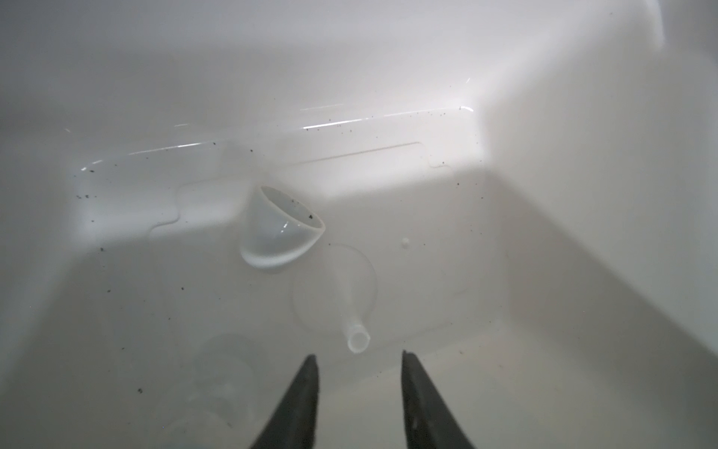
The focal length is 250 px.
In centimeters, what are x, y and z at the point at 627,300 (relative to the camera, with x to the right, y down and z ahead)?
(14.7, 3.9, 13.8)

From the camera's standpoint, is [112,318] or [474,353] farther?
[474,353]

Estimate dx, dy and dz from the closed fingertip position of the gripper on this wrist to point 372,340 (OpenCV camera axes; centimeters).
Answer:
(1.1, 3.2, 9.9)

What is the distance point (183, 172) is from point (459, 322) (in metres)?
0.227

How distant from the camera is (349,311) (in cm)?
18.7

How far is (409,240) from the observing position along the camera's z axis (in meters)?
0.196

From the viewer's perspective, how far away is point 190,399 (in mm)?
163

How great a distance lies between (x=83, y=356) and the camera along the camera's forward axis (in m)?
0.147

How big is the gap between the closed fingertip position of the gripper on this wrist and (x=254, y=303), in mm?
103

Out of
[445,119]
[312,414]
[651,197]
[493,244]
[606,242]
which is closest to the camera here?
[312,414]

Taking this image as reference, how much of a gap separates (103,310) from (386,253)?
18.0 centimetres

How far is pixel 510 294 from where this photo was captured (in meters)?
0.223

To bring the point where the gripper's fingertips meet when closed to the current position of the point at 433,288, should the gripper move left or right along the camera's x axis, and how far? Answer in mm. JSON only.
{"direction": "right", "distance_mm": 61}

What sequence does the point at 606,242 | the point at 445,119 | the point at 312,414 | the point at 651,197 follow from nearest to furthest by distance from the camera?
1. the point at 312,414
2. the point at 651,197
3. the point at 606,242
4. the point at 445,119

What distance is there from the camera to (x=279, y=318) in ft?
0.573

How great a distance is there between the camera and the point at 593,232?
0.481 ft

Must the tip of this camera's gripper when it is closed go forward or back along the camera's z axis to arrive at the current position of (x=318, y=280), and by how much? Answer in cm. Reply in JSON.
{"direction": "forward", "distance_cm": 8.5}

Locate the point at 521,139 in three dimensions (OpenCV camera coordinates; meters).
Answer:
(0.114, -0.056, 0.177)

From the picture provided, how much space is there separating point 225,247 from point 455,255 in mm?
172

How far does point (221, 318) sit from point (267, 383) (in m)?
0.054

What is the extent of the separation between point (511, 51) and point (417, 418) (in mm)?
175

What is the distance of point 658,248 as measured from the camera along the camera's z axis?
12.2 cm

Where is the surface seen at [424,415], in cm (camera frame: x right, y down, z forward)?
(1.7, 4.6, 6.6)

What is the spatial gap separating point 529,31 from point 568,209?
9.8cm

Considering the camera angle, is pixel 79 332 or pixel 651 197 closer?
pixel 651 197

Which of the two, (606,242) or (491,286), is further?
(491,286)

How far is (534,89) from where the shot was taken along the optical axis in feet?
0.516
